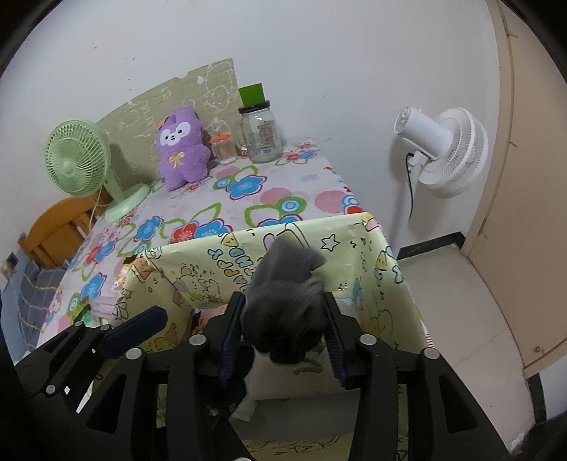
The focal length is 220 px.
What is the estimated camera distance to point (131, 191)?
1.740ft

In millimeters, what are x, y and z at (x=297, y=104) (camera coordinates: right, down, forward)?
(43, -382, 515)

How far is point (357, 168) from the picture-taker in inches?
26.26

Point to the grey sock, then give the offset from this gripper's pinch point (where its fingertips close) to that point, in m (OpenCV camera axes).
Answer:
(284, 305), offset (0.000, -0.007, -0.028)

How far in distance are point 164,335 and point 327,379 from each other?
5.55 inches

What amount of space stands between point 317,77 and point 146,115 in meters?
0.494

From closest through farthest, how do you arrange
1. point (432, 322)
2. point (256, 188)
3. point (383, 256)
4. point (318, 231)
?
point (383, 256) < point (318, 231) < point (256, 188) < point (432, 322)

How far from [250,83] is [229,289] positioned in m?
0.542

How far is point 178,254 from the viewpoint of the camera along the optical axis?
16.0 cm

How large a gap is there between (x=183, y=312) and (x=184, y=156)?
1.316 feet

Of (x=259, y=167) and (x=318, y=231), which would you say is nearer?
(x=318, y=231)

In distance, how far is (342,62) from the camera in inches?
16.95

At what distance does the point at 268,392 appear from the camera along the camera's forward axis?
5.30 inches

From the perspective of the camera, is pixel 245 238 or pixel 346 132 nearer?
pixel 245 238

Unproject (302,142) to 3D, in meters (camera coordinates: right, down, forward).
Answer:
(0.055, -0.274, 0.548)

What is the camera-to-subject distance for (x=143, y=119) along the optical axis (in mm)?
468

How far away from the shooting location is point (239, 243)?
155mm

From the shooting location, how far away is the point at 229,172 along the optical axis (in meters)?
0.489
